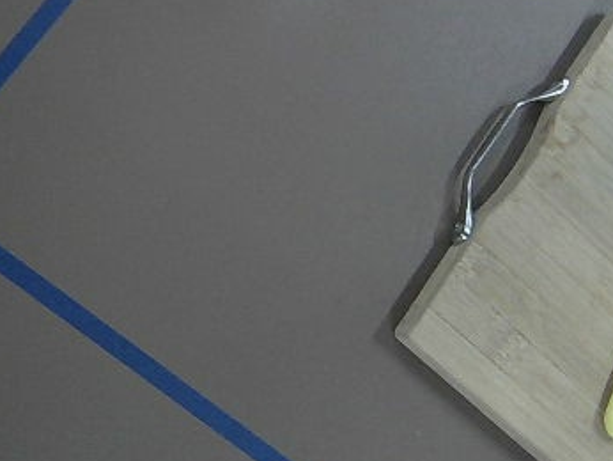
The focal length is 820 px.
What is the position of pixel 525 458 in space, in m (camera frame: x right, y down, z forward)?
(0.118, 0.123, 0.474)

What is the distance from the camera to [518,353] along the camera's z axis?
45.6cm

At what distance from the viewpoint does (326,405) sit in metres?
0.43

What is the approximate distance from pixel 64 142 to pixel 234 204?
9.0cm

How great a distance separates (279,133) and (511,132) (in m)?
0.14

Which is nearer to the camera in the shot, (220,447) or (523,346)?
(220,447)

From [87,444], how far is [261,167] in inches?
6.21

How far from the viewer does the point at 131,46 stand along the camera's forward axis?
0.39 meters

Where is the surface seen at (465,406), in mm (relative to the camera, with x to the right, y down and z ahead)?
(84, 94, 460)

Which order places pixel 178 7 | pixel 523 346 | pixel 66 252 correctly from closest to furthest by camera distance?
pixel 66 252, pixel 178 7, pixel 523 346

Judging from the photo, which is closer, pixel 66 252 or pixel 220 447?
pixel 66 252

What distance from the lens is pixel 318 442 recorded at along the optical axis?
0.43 meters

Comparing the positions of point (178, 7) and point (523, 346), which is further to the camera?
point (523, 346)

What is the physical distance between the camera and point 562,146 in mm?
472

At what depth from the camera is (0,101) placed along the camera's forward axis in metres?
0.37

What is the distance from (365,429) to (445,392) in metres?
0.05

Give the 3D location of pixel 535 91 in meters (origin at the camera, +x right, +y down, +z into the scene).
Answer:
(0.130, -0.080, 0.484)

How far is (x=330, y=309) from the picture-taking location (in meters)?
0.43

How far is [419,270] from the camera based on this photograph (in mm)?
451

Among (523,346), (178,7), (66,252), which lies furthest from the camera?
(523,346)

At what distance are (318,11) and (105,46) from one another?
0.12m

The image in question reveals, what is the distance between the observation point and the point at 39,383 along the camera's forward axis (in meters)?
0.37

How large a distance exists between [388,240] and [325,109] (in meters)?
0.08
